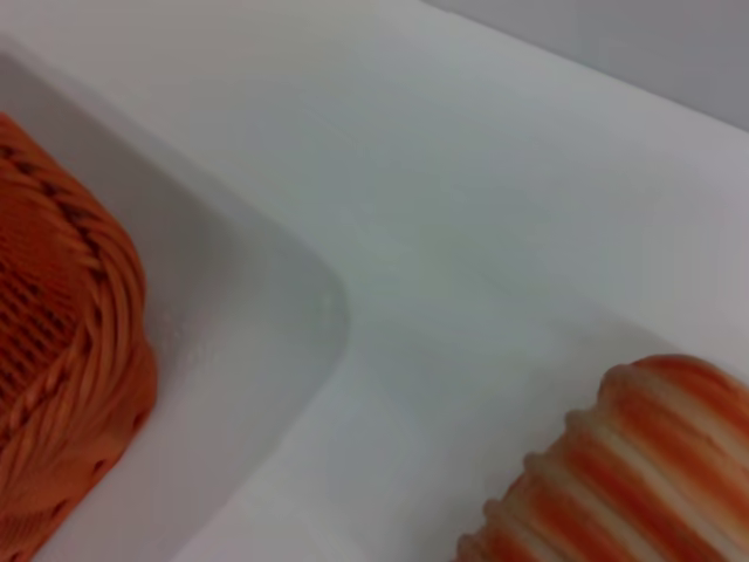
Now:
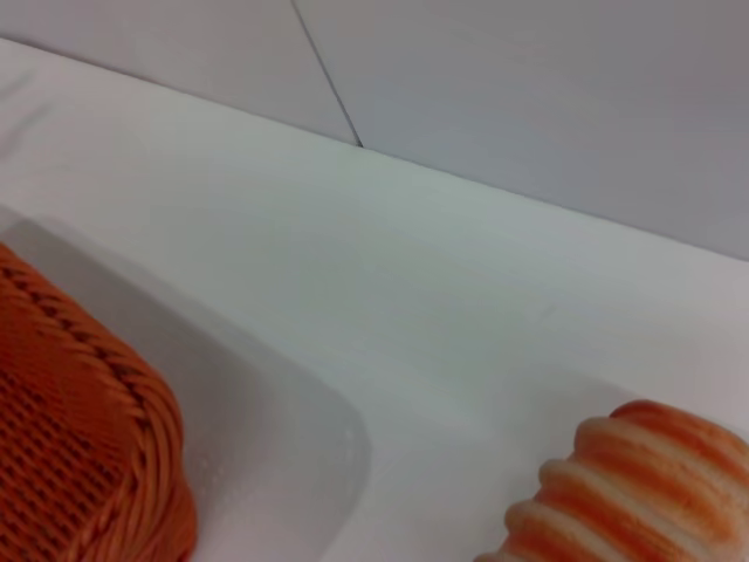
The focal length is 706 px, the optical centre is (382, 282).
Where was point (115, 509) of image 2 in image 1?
[65, 371]
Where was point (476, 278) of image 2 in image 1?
[479, 140]
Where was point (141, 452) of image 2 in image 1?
[96, 308]
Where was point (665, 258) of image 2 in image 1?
[690, 135]
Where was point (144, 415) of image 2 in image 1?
[99, 266]
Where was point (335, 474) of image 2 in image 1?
[308, 341]
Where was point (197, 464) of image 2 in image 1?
[157, 318]
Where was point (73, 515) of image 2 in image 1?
[19, 364]
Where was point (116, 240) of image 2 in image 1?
[67, 59]
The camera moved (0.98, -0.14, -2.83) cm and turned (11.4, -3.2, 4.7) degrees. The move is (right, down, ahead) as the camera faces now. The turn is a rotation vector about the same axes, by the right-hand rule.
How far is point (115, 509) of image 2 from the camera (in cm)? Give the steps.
In image 1: (65, 371)
Lens distortion: small
With the camera's turn undone = (65, 371) rotated by (-11.4, 3.2, -4.7) degrees = (111, 541)
Disparity in y = 541 - 509 = 32 px
Pixels from centre = 541 - 282 = 259 px
Depth = (focal length × move down - pixels from centre × move ahead) / disparity = (706 × (-0.14) - 259 × (-2.83)) / 32 = (-98.84 - (-732.97)) / 32 = 634.13 / 32 = 19.8 cm
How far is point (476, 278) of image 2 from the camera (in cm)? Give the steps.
In image 1: (479, 140)
Lens distortion: small
With the camera's turn undone = (479, 140) rotated by (-11.4, 3.2, -4.7) degrees = (511, 273)
Disparity in x = 511 - 476 = 35 px
Pixels from centre = 511 - 382 = 129 px
Depth = (focal length × move right - pixels from centre × move ahead) / disparity = (706 × 0.98 - 129 × (-2.83)) / 35 = (691.88 - (-365.07)) / 35 = 1056.95 / 35 = 30.2 cm
